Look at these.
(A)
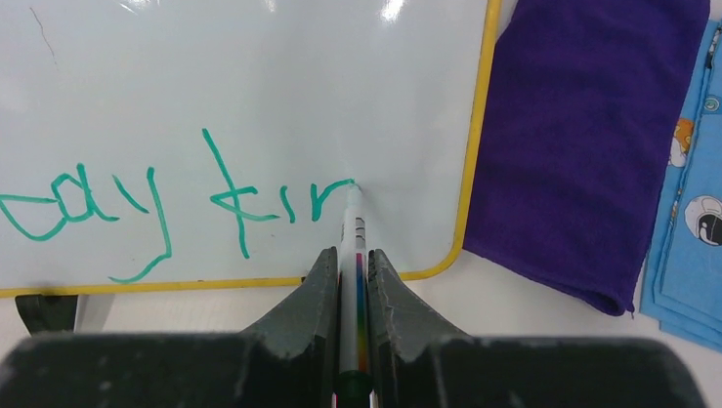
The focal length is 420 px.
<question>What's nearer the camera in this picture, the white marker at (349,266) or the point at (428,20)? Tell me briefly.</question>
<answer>Closer: the white marker at (349,266)</answer>
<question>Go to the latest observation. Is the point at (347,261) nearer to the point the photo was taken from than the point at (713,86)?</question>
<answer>yes</answer>
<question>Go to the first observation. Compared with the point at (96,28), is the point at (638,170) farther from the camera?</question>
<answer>yes</answer>
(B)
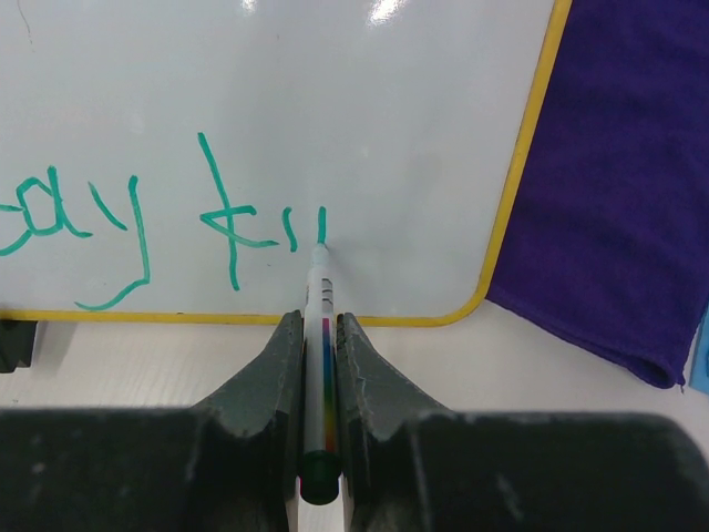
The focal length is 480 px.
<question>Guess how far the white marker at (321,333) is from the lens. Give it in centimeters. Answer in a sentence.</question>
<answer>That's 12.9 cm.</answer>
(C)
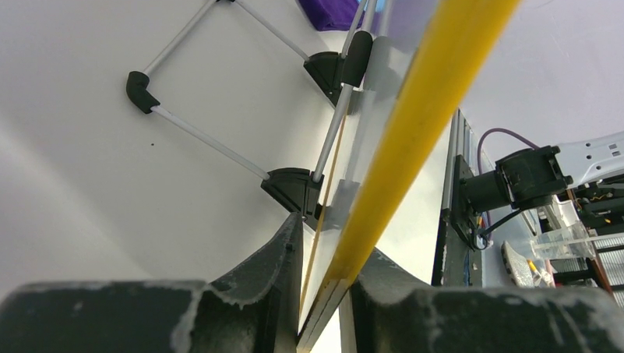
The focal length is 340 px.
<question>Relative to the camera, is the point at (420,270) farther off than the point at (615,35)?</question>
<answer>no</answer>
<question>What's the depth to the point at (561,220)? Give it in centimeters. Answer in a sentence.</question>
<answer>The camera is 129.0 cm from the point at (561,220).</answer>
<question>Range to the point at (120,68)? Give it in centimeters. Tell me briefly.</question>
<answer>Around 19.9 cm.</answer>
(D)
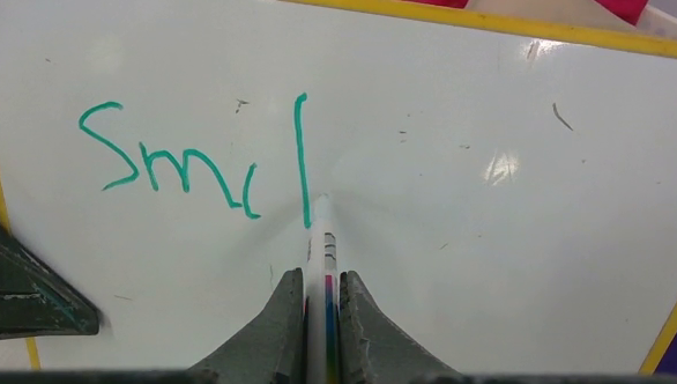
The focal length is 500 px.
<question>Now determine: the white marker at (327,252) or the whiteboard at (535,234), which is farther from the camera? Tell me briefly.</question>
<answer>Looks like the whiteboard.</answer>
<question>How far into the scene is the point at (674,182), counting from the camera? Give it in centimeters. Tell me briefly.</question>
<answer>Estimated at 21.7 cm.</answer>
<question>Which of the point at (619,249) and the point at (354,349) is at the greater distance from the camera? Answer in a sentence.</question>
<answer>The point at (619,249) sits farther back.</answer>
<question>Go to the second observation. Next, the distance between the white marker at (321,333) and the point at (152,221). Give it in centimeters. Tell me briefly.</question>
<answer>Just about 12.4 cm.</answer>
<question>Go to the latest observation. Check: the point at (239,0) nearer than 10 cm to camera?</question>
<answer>no</answer>
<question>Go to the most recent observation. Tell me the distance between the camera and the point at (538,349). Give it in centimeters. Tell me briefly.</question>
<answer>About 25.4 cm from the camera.</answer>
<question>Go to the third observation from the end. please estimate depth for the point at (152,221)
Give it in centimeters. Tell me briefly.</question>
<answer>21.2 cm, roughly.</answer>
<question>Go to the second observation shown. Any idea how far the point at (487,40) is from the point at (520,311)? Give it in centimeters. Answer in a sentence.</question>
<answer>It comes to 14.6 cm.</answer>
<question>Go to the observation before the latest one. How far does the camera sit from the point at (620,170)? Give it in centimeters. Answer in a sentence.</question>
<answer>It's about 43.8 cm away.</answer>
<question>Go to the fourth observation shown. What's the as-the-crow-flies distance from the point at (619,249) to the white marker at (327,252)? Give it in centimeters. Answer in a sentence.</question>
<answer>It's about 15.4 cm.</answer>
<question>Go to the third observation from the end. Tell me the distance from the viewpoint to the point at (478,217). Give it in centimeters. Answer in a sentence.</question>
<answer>It's roughly 22.5 cm from the lens.</answer>
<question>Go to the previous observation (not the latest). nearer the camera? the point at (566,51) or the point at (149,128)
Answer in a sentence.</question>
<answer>It's the point at (149,128).</answer>
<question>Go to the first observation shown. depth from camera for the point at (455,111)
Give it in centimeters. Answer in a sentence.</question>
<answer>It's 21.2 cm away.</answer>
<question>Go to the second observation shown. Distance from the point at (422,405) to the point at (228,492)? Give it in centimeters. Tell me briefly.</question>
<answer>Around 4.0 cm.</answer>
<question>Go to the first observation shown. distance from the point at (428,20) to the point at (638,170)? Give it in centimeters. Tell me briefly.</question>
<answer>~20.4 cm</answer>
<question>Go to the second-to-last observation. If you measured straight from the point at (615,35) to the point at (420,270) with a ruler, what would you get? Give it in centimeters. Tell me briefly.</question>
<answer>About 62.1 cm, straight-line.</answer>
